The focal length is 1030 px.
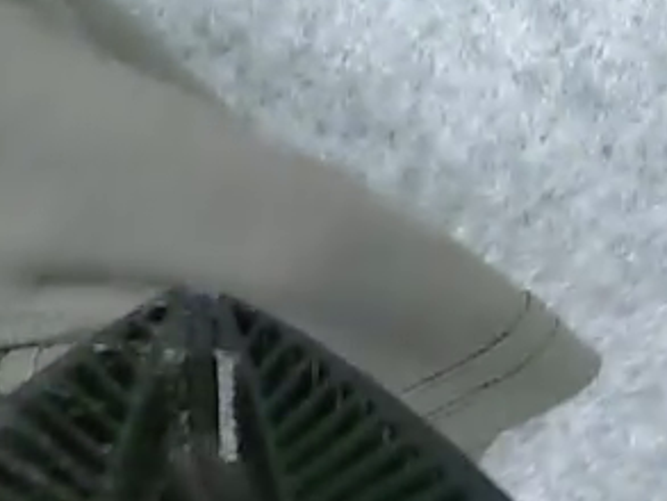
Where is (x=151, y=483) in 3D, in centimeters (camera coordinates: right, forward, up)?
(-2.0, 11.2, -2.5)

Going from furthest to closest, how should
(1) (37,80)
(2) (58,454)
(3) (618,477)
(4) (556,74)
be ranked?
(3) (618,477) > (4) (556,74) > (1) (37,80) > (2) (58,454)

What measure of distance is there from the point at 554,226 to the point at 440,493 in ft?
0.412

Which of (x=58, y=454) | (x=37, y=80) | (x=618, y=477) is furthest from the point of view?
(x=618, y=477)

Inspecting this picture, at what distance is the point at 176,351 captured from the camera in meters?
0.121

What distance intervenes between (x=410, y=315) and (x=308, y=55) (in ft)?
0.182

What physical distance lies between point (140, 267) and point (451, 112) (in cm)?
6.8

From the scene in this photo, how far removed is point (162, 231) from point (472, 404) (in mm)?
72

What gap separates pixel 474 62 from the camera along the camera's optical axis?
203 millimetres

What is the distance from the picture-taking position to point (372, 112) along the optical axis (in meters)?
0.201

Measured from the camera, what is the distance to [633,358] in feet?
0.750

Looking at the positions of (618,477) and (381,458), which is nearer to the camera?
(381,458)

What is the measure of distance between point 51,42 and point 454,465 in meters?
0.116

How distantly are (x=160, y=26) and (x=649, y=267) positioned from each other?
0.115 meters

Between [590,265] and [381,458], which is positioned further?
[590,265]

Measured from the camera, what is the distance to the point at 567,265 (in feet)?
0.719

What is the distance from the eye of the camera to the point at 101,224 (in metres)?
0.186

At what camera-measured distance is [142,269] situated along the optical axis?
0.189 m

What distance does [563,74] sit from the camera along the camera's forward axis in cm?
20.8

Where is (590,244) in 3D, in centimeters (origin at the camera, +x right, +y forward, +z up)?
(5.4, 21.9, 0.1)

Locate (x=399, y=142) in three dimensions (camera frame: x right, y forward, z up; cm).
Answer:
(1.3, 20.4, 2.1)

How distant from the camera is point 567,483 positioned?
0.232 metres

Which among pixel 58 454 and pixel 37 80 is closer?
pixel 58 454
